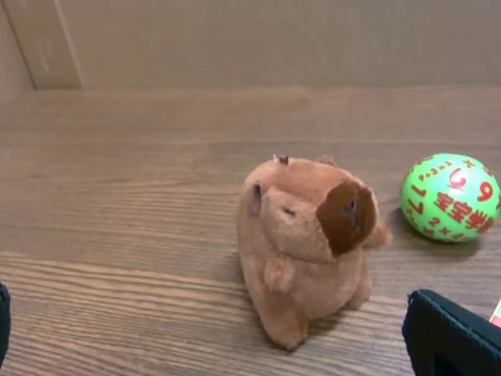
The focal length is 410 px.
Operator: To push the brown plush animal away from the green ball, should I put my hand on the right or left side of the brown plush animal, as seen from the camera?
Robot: Right
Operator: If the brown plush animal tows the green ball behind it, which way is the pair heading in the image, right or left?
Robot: Left
